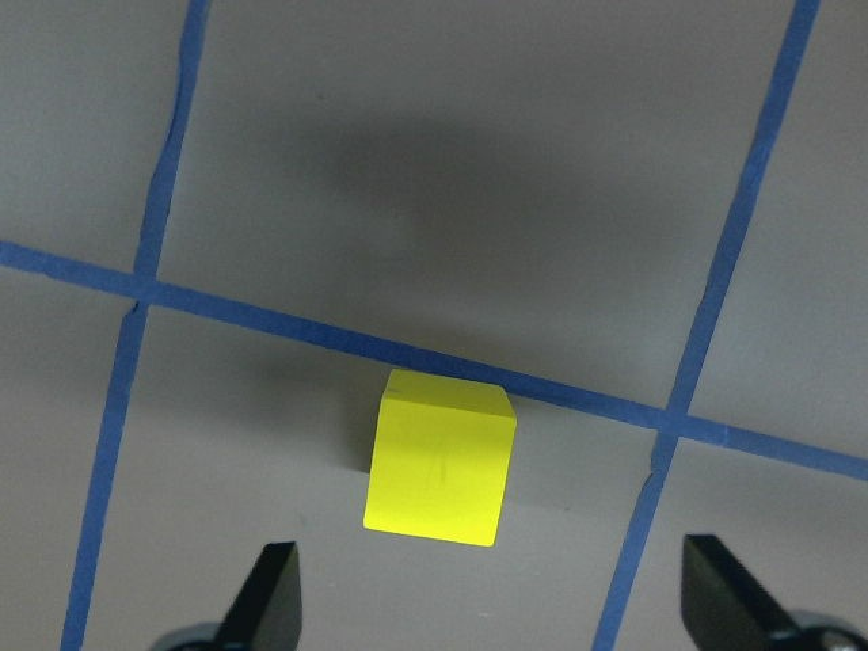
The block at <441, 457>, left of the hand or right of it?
The block at <441, 457>? left.
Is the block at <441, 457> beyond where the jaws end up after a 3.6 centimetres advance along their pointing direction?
yes
